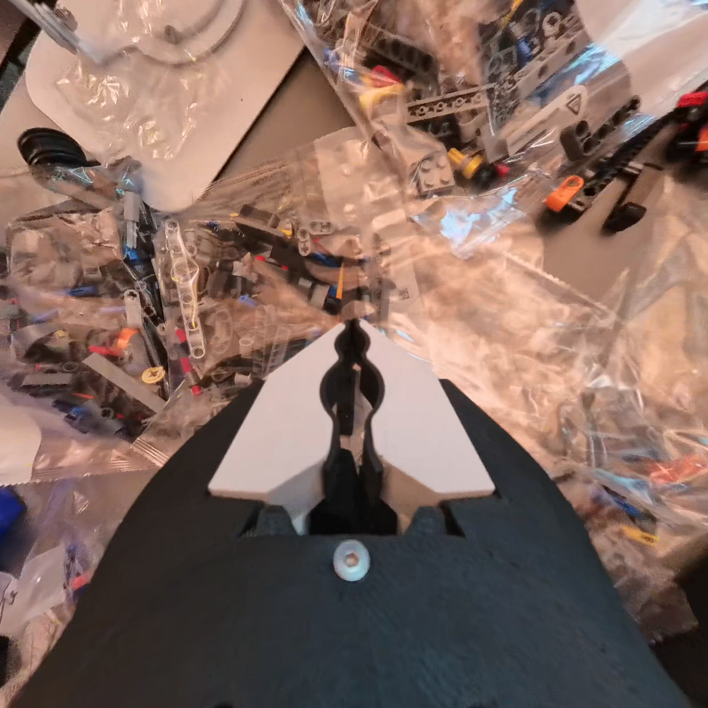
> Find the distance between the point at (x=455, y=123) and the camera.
Roughly 14.0 cm.
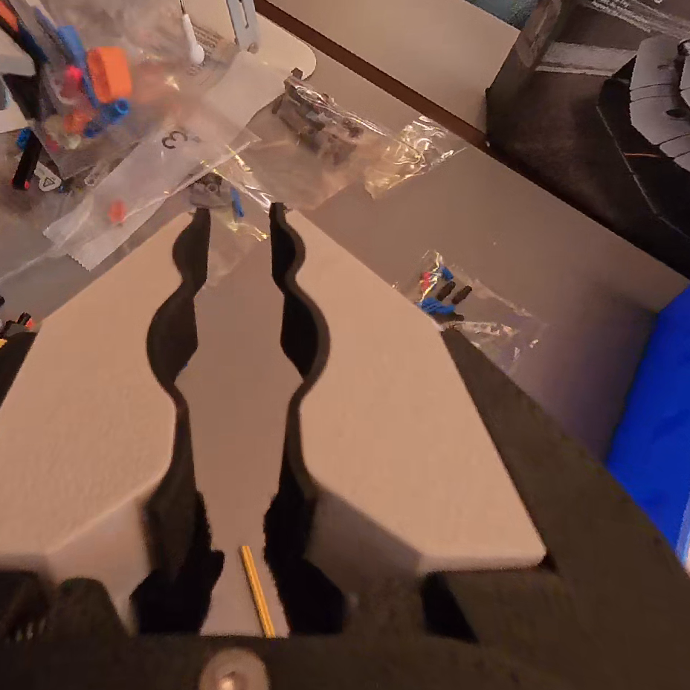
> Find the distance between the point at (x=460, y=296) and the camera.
Roughly 40.1 cm.
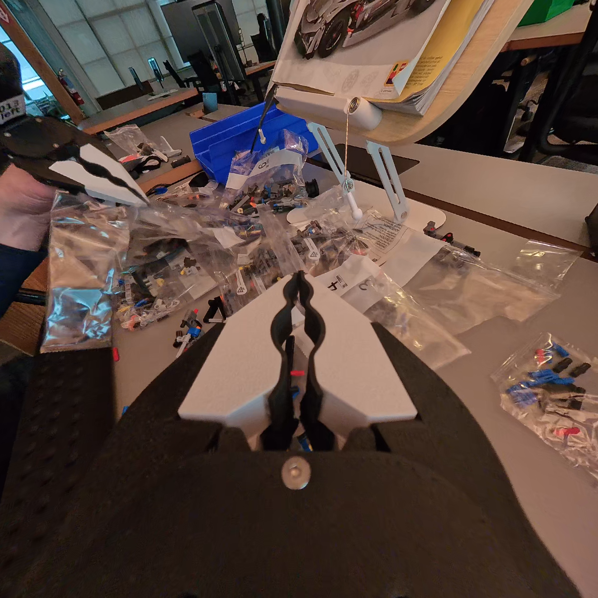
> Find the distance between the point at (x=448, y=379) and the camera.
Roughly 22.1 cm.
